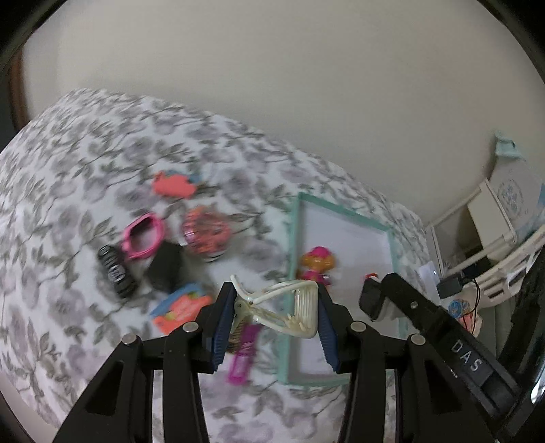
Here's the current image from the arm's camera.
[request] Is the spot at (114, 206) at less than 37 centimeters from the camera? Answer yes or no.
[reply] yes
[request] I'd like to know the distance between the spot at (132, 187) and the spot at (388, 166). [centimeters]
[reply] ~58.2 centimeters
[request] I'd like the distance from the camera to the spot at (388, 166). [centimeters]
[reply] ~48.0 centimeters
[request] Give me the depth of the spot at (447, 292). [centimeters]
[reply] ~35.9 centimeters
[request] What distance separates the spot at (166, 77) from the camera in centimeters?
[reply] ~37.1 centimeters
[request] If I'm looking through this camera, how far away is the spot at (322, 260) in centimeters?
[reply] ~28.6 centimeters
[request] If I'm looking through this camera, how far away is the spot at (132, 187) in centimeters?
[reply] ~27.2 centimeters
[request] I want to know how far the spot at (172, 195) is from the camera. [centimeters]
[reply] ~29.2 centimeters
